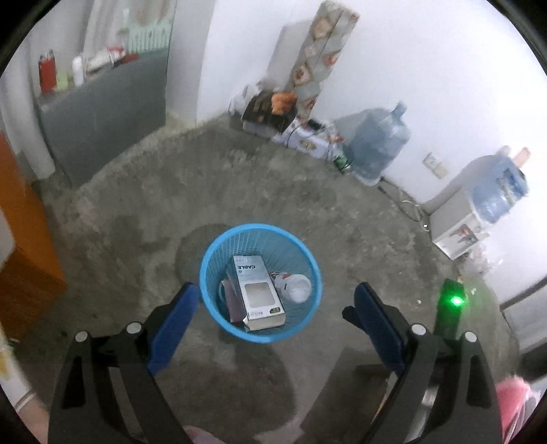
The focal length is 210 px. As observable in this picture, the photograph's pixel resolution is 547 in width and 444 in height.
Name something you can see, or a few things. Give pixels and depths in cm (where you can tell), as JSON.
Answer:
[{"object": "green light", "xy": [455, 301]}, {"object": "blue mesh waste basket", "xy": [212, 260]}, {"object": "white cup", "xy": [297, 289], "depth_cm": 46.5}, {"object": "white dispenser", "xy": [455, 225], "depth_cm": 86.1}]

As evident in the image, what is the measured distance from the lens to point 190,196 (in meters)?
0.70

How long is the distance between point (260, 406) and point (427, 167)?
1399 mm

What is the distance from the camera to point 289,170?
0.92m

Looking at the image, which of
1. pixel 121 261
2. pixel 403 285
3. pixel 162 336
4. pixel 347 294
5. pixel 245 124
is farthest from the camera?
pixel 245 124

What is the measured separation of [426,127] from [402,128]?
225 mm

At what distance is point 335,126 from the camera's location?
109.2 centimetres

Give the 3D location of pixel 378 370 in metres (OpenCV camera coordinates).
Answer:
(0.343, 0.462, 0.518)

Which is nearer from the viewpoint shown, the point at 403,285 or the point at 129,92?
the point at 129,92

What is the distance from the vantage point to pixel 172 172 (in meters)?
0.73

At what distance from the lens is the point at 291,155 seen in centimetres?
98.1

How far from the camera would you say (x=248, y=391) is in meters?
0.45

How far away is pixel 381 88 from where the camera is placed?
819mm

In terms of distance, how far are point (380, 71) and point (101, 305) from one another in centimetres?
150.9

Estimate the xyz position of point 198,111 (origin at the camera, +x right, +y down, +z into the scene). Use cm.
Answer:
(-37.0, -58.1, 86.0)

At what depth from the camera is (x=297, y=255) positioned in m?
0.49

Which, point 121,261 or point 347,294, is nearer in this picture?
point 121,261

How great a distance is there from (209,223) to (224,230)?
5.6 cm
